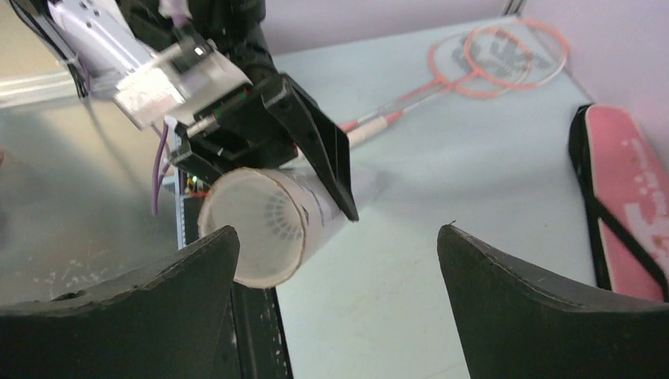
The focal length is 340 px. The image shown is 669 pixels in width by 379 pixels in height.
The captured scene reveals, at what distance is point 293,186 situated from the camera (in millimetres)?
198

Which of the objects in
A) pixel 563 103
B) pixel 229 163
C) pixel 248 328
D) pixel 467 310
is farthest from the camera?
pixel 563 103

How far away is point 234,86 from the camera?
0.755 feet

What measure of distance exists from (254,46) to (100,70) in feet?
2.039

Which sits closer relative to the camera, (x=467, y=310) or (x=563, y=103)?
(x=467, y=310)

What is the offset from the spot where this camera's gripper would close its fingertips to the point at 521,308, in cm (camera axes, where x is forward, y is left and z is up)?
(-6.9, -4.4, -1.0)

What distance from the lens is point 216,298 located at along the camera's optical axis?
12.3cm

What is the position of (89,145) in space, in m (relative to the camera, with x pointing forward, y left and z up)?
(0.629, 0.464, 0.083)

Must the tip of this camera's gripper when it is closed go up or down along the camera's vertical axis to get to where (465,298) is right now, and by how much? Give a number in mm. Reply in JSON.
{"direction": "down", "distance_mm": 19}

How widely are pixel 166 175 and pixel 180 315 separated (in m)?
0.568

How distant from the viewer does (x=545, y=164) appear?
2.047 ft

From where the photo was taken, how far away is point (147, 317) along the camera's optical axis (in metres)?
0.079

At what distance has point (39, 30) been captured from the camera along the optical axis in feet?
1.952

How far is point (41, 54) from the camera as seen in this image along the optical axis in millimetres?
739

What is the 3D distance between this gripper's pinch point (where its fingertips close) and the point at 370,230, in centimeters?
41.3

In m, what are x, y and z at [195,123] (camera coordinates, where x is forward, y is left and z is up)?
(0.247, 0.104, 0.048)

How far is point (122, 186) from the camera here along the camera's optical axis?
586mm

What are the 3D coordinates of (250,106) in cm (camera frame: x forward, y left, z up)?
(23.3, 6.0, 5.8)

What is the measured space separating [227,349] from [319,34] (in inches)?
26.30

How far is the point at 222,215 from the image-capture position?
20.1cm

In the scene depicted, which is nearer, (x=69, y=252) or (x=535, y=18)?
(x=69, y=252)

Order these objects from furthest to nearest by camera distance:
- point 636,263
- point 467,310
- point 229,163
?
point 636,263 → point 229,163 → point 467,310

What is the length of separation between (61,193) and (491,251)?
70.6 centimetres

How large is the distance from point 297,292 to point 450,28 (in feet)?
2.298

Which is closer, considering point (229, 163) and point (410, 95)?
point (229, 163)

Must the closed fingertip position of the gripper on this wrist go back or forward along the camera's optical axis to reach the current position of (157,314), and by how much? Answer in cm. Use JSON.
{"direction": "back", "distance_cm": 6.6}

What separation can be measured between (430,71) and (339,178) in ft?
1.836
